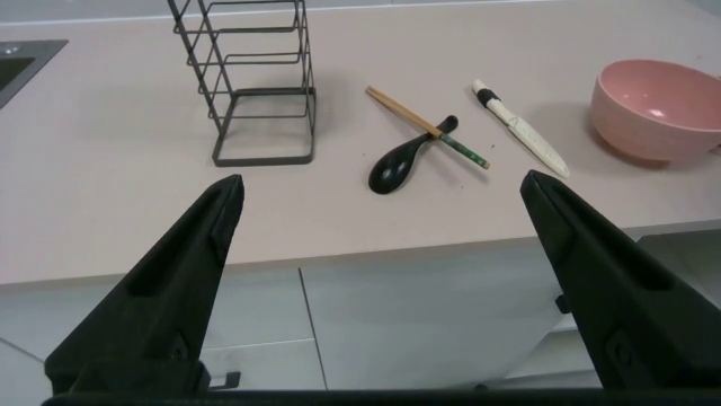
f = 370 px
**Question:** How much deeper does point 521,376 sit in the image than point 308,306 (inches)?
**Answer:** Point 521,376 sits 17.1 inches further back.

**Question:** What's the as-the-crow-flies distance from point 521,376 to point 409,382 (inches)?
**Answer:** approx 12.7 inches

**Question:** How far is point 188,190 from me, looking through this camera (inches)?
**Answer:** Approximately 15.8 inches.

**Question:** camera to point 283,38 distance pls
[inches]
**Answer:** 26.5 inches, roughly.

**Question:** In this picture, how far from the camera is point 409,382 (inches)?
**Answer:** Approximately 28.5 inches.

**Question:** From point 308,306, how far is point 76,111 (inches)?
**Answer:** Straight line: 17.0 inches.

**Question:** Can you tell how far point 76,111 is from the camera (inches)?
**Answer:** Around 20.4 inches.

